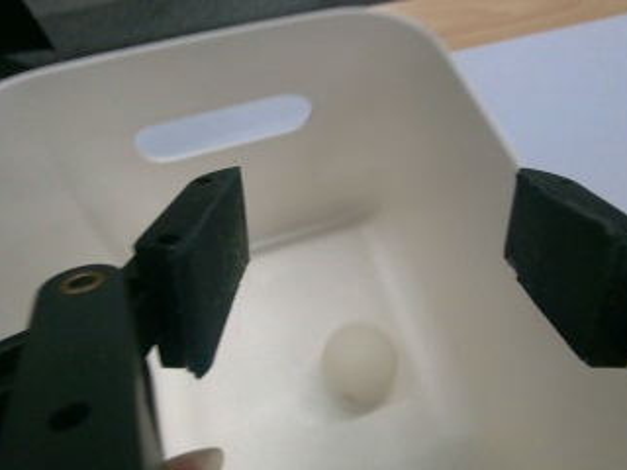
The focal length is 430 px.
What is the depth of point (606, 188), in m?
0.308
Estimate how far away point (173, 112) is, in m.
0.184
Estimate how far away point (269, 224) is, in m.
0.268
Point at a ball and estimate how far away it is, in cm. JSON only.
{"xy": [357, 363], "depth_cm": 24.8}
